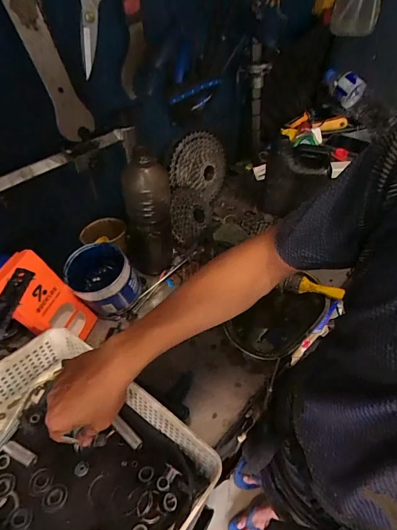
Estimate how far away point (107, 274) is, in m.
0.55
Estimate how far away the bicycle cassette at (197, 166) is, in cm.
76.3
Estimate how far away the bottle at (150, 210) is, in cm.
56.0
